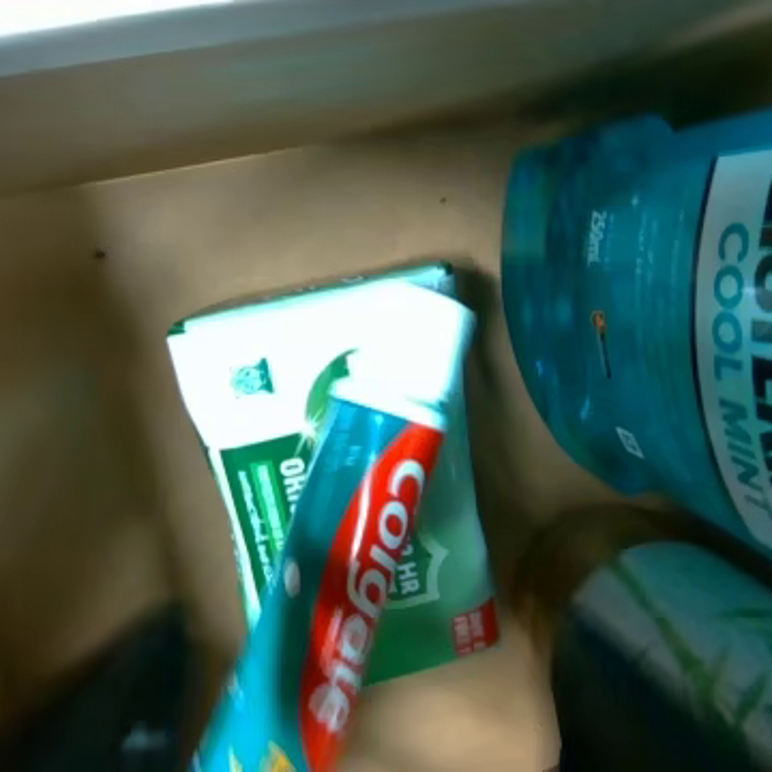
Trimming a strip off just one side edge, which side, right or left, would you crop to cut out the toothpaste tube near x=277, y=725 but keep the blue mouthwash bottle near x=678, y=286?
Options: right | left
left
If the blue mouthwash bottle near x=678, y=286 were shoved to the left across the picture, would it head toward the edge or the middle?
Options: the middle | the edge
the middle
